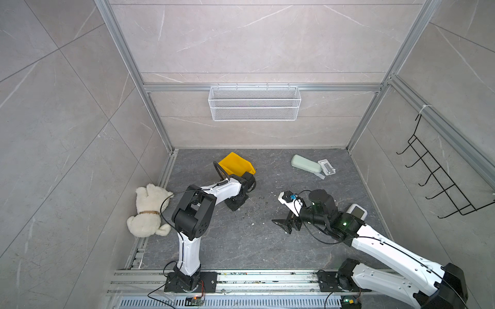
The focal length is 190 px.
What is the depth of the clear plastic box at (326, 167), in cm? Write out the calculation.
Opposite edges: (321, 159), (332, 175)
Real size: about 11.3 cm
Apparent size = sqrt((332 - 321)^2 + (175 - 159)^2) = 19 px
Depth = focal length * real size / apparent size = 190 * 11.3 / 19 = 113.0 cm
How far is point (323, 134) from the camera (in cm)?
119.5
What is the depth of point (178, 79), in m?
0.922
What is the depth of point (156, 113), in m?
1.046
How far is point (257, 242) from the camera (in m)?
0.853
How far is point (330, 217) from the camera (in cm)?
56.8
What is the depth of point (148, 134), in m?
1.044
